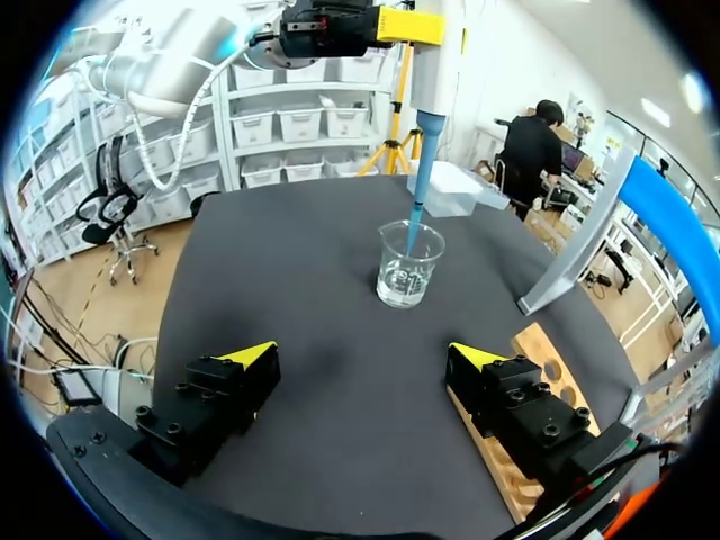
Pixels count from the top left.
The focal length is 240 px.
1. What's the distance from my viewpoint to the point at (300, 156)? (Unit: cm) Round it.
Maybe 173 centimetres.
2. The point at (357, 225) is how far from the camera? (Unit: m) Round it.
About 0.38 metres.
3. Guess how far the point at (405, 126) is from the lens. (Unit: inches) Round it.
Around 77 inches.
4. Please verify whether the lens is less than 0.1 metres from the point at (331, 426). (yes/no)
no
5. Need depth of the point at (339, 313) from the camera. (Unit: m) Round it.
It's about 0.26 metres away.
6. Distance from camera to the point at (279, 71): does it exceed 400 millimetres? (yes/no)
yes
